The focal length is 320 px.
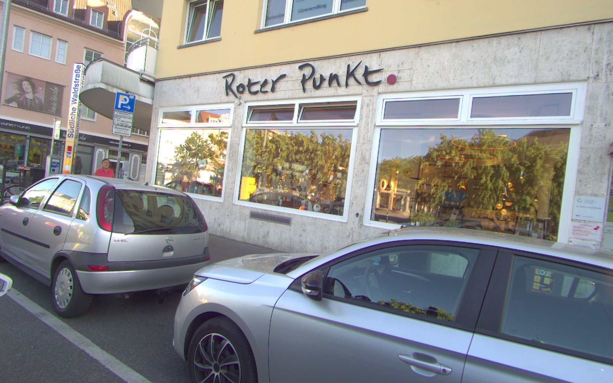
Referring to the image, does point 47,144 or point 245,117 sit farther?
point 47,144

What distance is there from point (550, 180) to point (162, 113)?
10931 mm

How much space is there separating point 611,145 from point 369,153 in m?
3.63

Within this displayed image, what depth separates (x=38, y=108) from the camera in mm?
21690

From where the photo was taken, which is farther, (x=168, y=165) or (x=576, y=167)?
(x=168, y=165)

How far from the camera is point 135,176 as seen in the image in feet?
84.0

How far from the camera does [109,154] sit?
81.7 ft

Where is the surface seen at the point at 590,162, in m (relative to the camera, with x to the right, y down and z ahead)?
(4.19, -0.53, 4.67)

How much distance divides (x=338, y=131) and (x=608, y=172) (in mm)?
4647

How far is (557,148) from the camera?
7.29 m

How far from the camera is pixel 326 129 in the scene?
6978mm

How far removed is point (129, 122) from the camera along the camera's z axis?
7573 mm

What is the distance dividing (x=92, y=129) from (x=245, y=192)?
21526mm

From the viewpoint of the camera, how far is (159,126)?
1006 cm

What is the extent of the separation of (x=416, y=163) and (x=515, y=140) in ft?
16.5

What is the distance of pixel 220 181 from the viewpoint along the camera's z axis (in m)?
8.88

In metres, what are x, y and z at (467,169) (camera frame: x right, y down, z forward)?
(7.46, -1.38, 14.74)

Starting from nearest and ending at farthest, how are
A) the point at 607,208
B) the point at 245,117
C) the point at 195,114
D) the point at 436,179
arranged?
1. the point at 607,208
2. the point at 245,117
3. the point at 195,114
4. the point at 436,179

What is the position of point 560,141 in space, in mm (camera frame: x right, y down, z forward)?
(5587, -1239, 6971)

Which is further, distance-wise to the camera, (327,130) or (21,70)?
(21,70)

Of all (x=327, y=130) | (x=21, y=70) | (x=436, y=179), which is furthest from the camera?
(x=21, y=70)

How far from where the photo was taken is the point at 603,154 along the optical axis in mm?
4597

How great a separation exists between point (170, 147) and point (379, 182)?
7.22 meters
